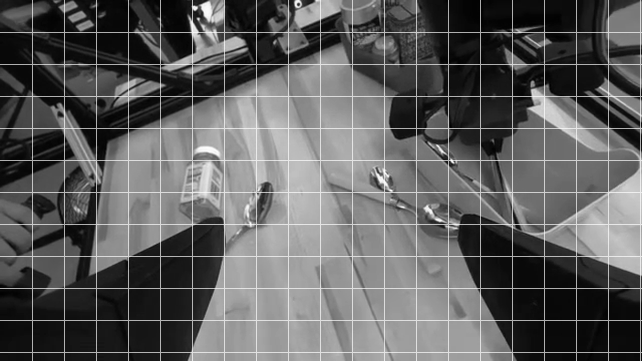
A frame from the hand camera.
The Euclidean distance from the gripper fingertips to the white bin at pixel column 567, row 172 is 369mm.
